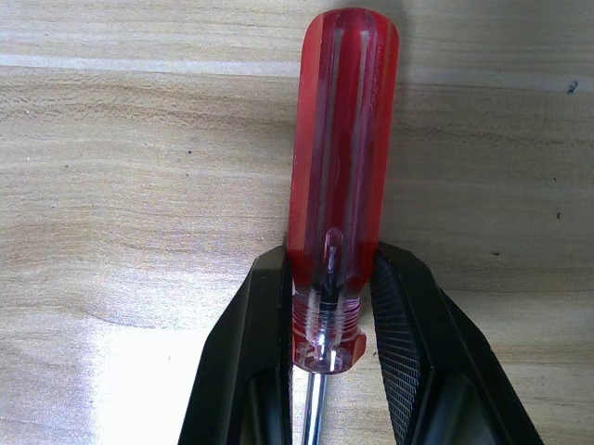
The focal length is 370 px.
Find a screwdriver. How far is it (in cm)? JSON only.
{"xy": [349, 55], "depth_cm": 7.8}
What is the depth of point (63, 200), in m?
0.11
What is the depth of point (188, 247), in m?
0.11
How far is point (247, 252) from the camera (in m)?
0.11
